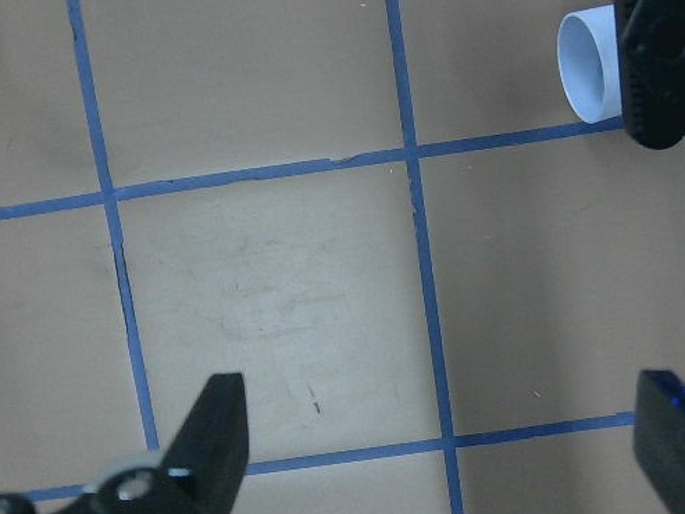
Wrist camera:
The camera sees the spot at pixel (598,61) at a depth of 17.8 inches.
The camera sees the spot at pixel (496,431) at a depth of 20.5 inches.
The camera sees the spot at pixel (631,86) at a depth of 9.7 inches.
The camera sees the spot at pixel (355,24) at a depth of 18.9 inches.
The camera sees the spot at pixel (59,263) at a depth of 20.7 inches.
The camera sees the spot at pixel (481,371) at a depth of 20.2 inches.
